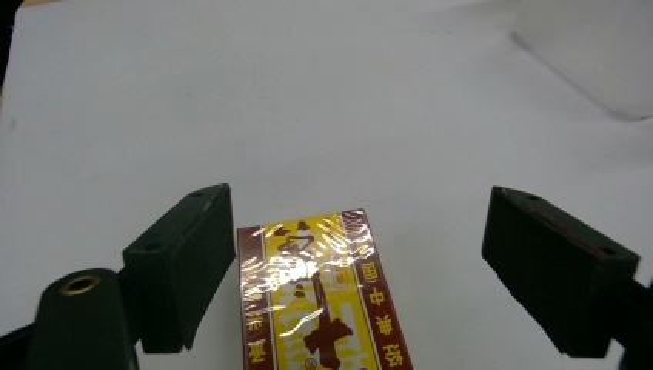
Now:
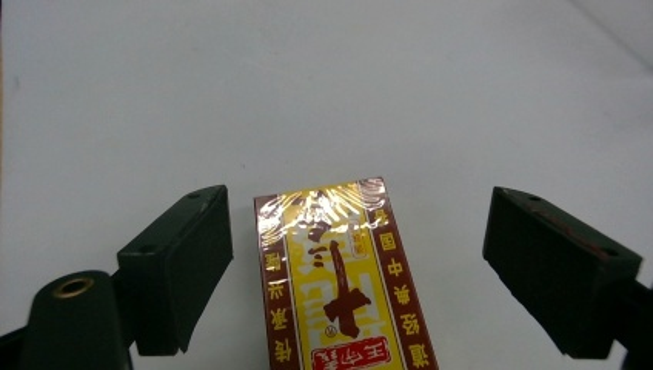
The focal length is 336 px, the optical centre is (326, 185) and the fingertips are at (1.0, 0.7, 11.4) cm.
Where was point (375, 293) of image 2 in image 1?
[356, 323]
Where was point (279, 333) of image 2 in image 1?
[257, 366]
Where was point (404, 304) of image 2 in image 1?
[386, 334]
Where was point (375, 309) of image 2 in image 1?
[356, 339]
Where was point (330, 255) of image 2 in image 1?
[311, 284]
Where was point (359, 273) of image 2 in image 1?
[341, 303]
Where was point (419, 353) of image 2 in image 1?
out of view
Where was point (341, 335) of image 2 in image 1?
[321, 367]
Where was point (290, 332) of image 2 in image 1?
[268, 365]
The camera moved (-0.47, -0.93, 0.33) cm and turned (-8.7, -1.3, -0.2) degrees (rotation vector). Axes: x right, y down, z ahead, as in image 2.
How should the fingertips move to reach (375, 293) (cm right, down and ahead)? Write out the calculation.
Same point in image 1: (356, 323)
Lens distortion: small
Without the rotation = (356, 323) rotated by (8.7, 1.3, 0.2) degrees = (362, 267)
Shift in y = 267 - 293 = -26 px
Pixels from centre = 267 - 185 = 82 px
Depth = (focal length * move down - pixels from centre * move ahead) / shift = (336 * (-0.93) - 82 * 0.33) / (-26) = (-312.48 - 27.06) / (-26) = -339.54 / (-26) = 13.1 cm
Right of the camera = (x - centre x) * depth / focal length = (375 - 326) * 13.1 / 336 = 1.9 cm
Down from the camera = (y - centre y) * depth / focal length = (293 - 185) * 13.1 / 336 = 4.2 cm
Offset = (right, down, depth) - fingertips = (1.9, 4.2, 13.1) - (1.0, 0.7, 11.4) = (0.9, 3.5, 1.7) cm
Would the fingertips close on that exact spot? no
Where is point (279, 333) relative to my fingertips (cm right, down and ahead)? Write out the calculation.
Same point in image 1: (257, 366)
Lens distortion: small
Without the rotation = (257, 366) rotated by (8.7, 1.3, 0.2) degrees = (269, 304)
Shift in y = 304 - 333 = -29 px
Pixels from centre = 304 - 185 = 119 px
Depth = (focal length * move down - pixels from centre * move ahead) / shift = (336 * (-0.93) - 119 * 0.33) / (-29) = (-312.48 - 39.27) / (-29) = -351.75 / (-29) = 12.1 cm
Right of the camera = (x - centre x) * depth / focal length = (279 - 326) * 12.1 / 336 = -1.7 cm
Down from the camera = (y - centre y) * depth / focal length = (333 - 185) * 12.1 / 336 = 5.3 cm
Offset = (right, down, depth) - fingertips = (-1.7, 5.3, 12.1) - (1.0, 0.7, 11.4) = (-2.7, 4.6, 0.7) cm
Would the fingertips close on that exact spot? no
